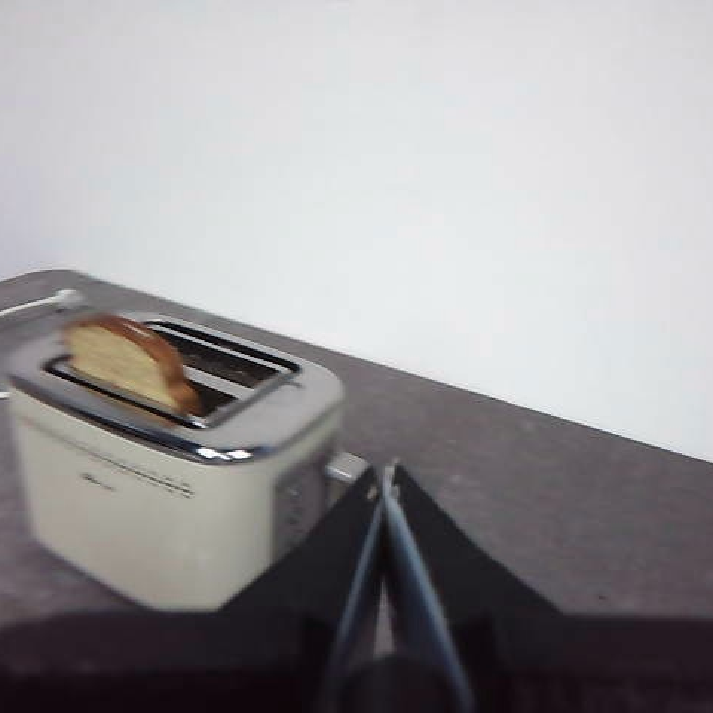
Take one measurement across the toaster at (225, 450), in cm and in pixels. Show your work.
Real size ≈ 25.6 cm
Opposite edges: (24, 487), (338, 430)
Apparent size = √((338 − 24)² + (487 − 430)²) = 319 px
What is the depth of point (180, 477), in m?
0.43
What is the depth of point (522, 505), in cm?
67.6
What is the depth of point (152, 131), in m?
0.97
